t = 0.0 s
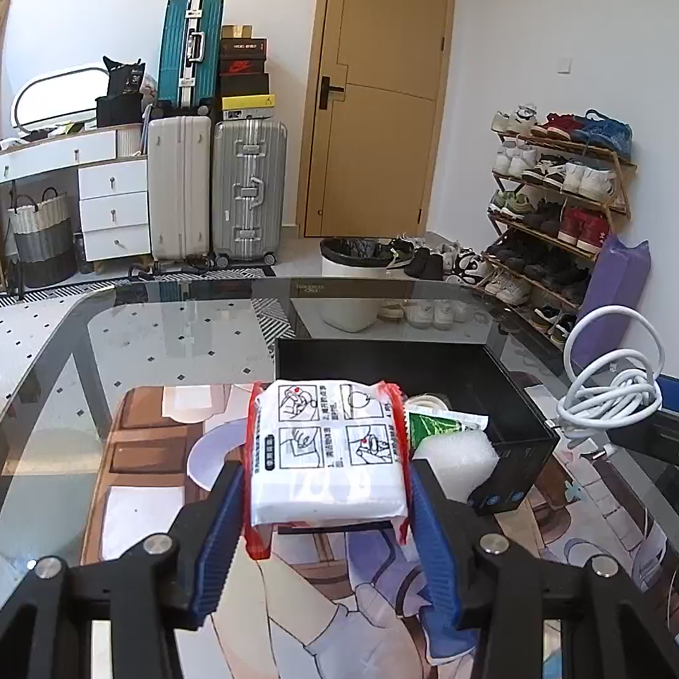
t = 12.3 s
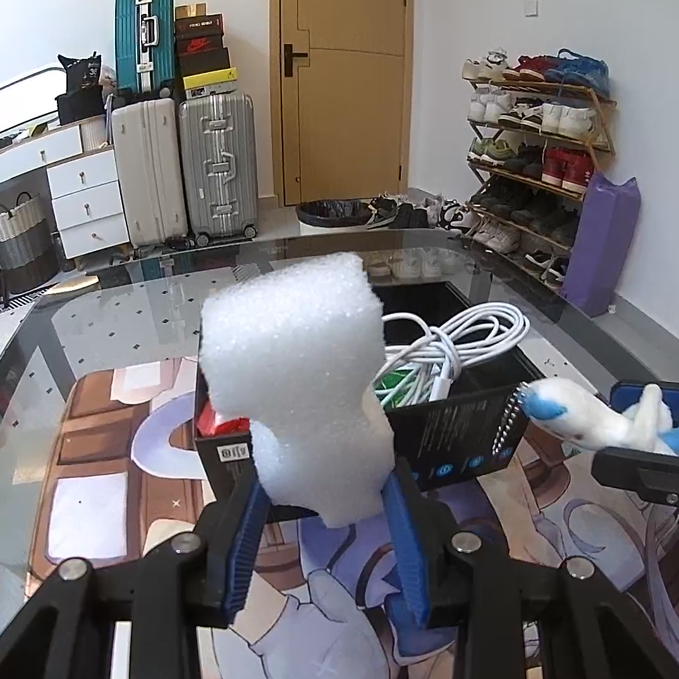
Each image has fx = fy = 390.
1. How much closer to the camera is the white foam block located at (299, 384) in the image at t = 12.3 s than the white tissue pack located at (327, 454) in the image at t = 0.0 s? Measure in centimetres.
3.6 cm.
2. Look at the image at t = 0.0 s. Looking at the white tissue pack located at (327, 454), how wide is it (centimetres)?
4.5 cm.
